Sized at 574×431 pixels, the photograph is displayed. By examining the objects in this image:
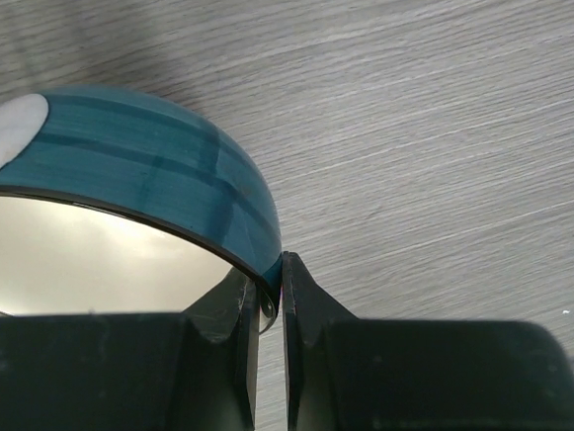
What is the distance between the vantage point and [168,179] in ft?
0.309

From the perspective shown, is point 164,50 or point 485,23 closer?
point 164,50

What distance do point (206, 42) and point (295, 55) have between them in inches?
1.69

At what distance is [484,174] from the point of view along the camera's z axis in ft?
0.778

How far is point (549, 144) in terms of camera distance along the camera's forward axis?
0.779ft

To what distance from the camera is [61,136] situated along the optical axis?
0.090 metres

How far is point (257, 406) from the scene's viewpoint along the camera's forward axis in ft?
0.928

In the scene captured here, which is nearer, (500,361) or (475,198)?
(500,361)

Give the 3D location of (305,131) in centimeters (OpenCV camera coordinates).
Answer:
(1.0, -4.4, 20.5)

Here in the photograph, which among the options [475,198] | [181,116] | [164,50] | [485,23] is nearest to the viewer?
[181,116]

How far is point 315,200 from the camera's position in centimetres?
22.3

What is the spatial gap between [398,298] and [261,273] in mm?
181

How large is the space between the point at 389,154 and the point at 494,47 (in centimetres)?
7.7

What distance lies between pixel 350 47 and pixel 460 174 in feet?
0.338

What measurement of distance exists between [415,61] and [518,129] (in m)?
0.081

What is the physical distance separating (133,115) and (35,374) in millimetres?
85

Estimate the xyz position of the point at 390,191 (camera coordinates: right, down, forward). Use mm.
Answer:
(61, -14, 230)

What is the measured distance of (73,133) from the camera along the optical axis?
0.091 m

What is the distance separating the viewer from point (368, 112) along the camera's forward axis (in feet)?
0.679

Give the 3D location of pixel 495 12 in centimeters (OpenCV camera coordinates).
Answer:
(10.7, -10.5, 19.8)

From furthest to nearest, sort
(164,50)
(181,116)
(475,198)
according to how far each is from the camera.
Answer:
(475,198), (164,50), (181,116)

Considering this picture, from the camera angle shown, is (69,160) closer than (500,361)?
No

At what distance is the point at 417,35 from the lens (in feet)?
0.641
